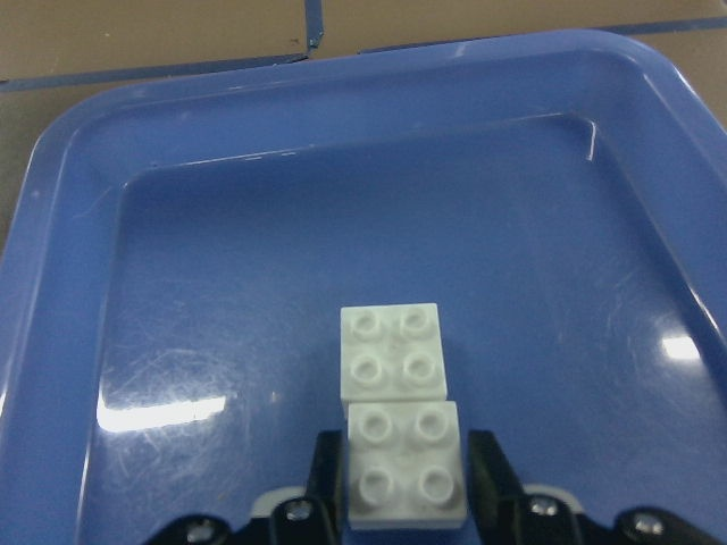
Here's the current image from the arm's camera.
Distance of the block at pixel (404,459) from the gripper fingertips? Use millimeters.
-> 15 mm
